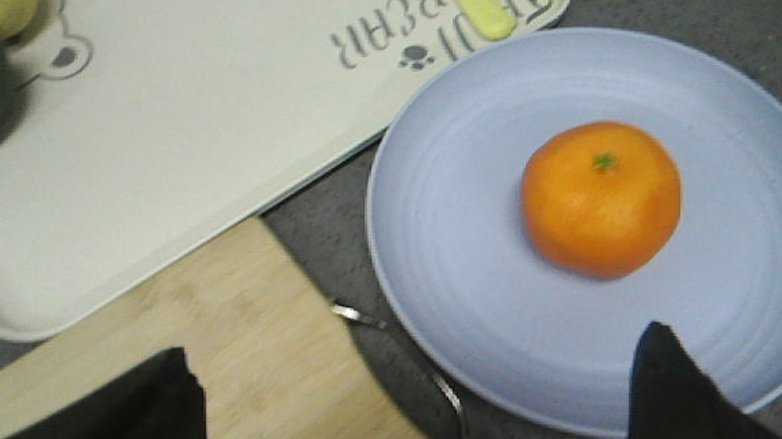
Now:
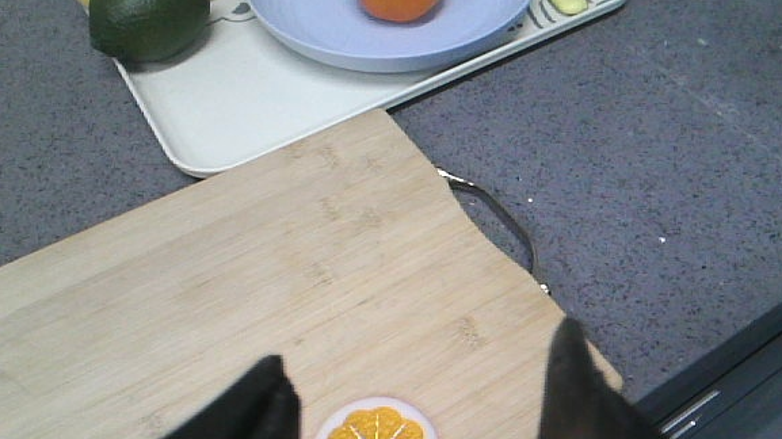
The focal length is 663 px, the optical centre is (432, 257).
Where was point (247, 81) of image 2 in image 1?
[80, 177]
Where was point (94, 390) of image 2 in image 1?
out of view
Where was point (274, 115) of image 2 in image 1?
[119, 229]
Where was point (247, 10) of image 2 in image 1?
[72, 59]
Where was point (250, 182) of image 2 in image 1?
[87, 354]
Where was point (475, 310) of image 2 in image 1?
out of view
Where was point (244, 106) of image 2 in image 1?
[78, 217]
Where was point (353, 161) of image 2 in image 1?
[223, 307]
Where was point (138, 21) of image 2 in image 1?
out of view
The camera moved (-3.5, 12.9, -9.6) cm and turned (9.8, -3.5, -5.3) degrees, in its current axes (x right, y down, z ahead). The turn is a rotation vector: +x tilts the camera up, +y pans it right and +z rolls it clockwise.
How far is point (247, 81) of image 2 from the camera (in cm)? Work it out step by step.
Same point in image 1: (80, 177)
Lens distortion: small
With the camera's turn undone = (80, 177) rotated by (-9.8, 3.5, 5.3) degrees = (137, 262)
Shift in y = 262 - 81 = 181 px
Pixels from centre = 262 - 257 = 5 px
Depth = (focal length × move down - pixels from centre × move ahead) / shift = (663 × 12.9 - 5 × (-9.6)) / 181 = (8552.7 - (-48)) / 181 = 8600.7 / 181 = 47.5 cm
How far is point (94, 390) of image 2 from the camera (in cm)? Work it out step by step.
Same point in image 1: out of view, so can't triangulate
Depth by eye ≈ 32.3 cm
